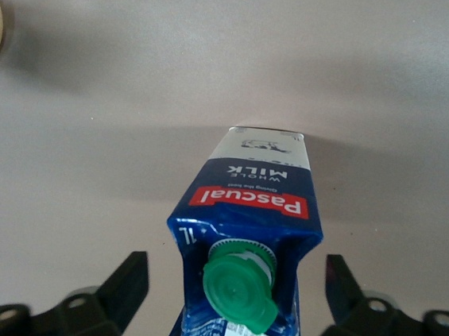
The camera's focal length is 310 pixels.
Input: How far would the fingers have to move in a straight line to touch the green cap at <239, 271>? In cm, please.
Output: I estimate 5.0cm.
